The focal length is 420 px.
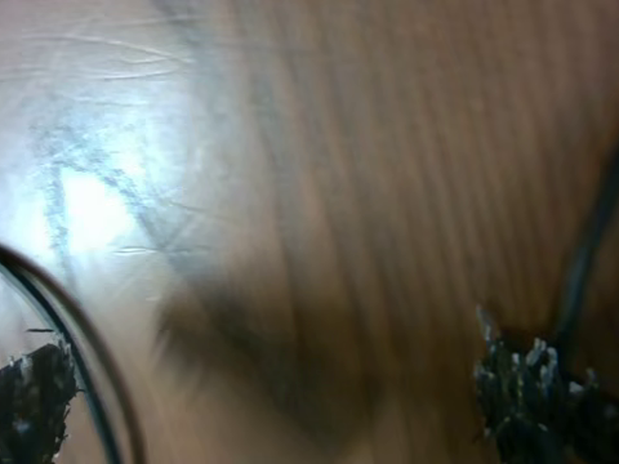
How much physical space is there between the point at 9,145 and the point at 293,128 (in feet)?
0.27

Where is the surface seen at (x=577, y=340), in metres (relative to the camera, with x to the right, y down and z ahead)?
(0.065, 0.027, 0.110)

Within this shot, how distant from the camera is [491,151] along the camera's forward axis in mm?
103

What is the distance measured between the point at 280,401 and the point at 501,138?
0.09 meters

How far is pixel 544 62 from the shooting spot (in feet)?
0.32

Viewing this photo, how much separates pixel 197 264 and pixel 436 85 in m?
0.07

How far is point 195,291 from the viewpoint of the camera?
11.4 centimetres

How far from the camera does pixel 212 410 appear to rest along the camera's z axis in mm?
121

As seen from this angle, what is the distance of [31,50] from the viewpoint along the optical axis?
10.4 cm

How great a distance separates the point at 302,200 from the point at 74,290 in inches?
2.86

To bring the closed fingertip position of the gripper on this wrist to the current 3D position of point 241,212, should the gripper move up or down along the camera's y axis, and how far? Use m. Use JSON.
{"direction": "up", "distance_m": 0.040}

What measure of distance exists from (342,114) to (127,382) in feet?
0.33

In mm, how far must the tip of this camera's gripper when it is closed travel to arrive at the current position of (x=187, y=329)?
34

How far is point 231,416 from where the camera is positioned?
0.12 metres

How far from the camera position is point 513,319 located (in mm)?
110

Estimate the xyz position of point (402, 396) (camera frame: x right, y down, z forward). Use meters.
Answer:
(0.025, 0.044, 0.116)

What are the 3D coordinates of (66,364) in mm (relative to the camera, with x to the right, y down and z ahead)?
(-56, 31, 91)

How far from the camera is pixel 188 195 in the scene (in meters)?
0.11

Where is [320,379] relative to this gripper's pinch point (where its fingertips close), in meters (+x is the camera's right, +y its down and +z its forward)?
(0.013, 0.006, 0.022)

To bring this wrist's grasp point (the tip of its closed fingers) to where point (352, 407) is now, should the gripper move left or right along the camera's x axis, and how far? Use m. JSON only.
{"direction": "right", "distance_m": 0.022}

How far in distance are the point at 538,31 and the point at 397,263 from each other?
0.199 feet

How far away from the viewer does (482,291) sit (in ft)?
0.36
